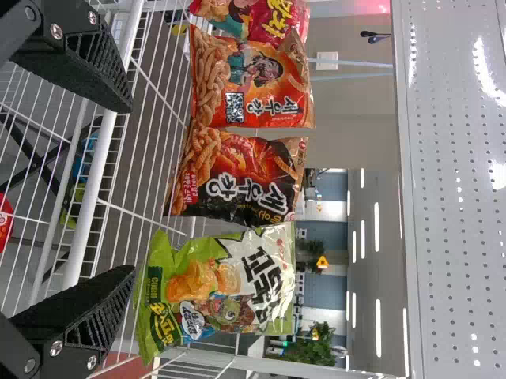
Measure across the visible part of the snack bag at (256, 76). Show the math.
Actual size ≈ 19.3 cm
Edges: (192, 76), (308, 77)
Size in the image = √((308 − 192)² + (77 − 76)²) = 116 px
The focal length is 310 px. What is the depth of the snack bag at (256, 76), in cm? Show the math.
Distance = focal length × actual size ÷ size in the image = 310 × 19.3 ÷ 116 = 51.6 cm
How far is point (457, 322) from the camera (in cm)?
43.8
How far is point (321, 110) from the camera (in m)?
1.713
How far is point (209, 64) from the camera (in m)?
0.497
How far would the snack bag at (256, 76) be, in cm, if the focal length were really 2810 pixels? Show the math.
Distance = focal length × actual size ÷ size in the image = 2810 × 19.3 ÷ 116 = 467.5 cm
